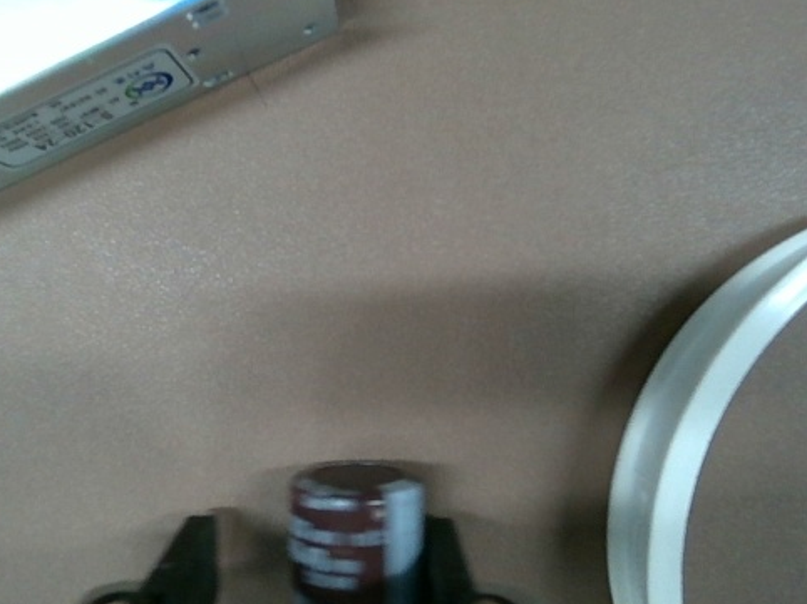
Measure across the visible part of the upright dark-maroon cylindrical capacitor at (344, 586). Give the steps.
True size ≈ 2.8 cm
Opposite edges: (292, 586), (417, 586)
Size in the image = 417 - 292 = 125 px
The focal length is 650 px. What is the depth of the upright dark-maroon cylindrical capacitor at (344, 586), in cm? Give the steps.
Distance = focal length · true size / size in the image = 650 · 2.8 / 125 = 14.6 cm
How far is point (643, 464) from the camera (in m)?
0.141
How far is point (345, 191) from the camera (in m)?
0.156
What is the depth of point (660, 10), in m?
0.152
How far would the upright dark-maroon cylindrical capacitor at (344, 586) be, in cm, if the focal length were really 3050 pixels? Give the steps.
Distance = focal length · true size / size in the image = 3050 · 2.8 / 125 = 68.3 cm
